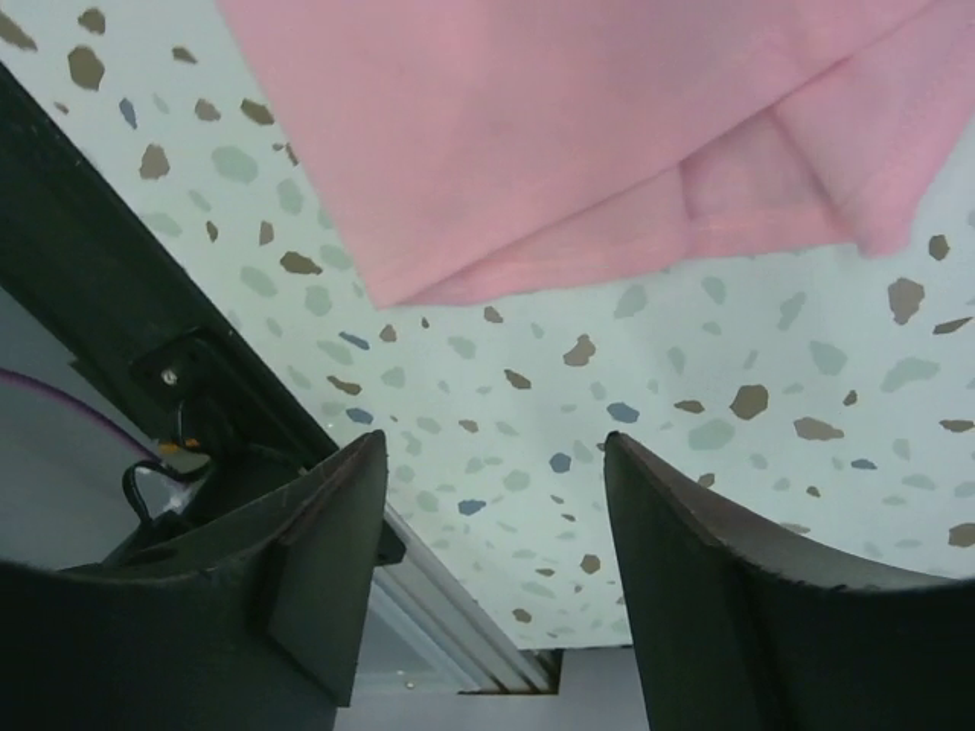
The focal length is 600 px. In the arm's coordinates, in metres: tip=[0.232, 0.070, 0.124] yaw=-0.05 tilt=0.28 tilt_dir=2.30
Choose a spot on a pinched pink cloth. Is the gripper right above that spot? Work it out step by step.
Pinched pink cloth: at (495, 148)
Going straight down, the gripper lands at: (556, 235)
Error right in the picture ~ -0.024 m
Error up in the picture ~ 0.033 m
Picture right, in the arm's axes = (cos(yaw), sin(yaw)) = (cos(-0.05), sin(-0.05)) = (0.999, -0.050)
Picture up, in the arm's axes = (-sin(yaw), cos(yaw)) = (0.050, 0.999)
Move = error right * picture right + error up * picture up = -0.024 * (0.999, -0.050) + 0.033 * (0.050, 0.999) = (-0.022, 0.034) m
Target = tip + move = (0.232, 0.070) + (-0.022, 0.034) = (0.210, 0.104) m
Length of the move = sqrt((-0.022)**2 + 0.034**2) = 0.040 m
Lined up (within 0.02 m)? 0.040 >= 0.02, so no
